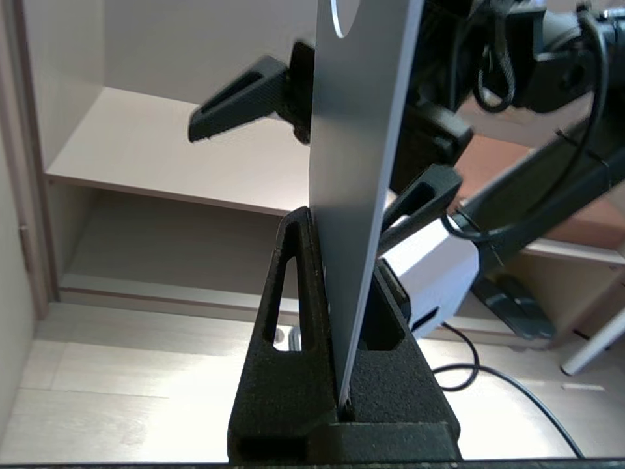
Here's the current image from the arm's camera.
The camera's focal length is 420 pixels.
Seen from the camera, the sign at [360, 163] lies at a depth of 7.4cm.
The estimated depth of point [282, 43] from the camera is 115.7cm.
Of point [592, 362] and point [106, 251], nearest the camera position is point [106, 251].
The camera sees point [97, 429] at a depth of 83.8cm.
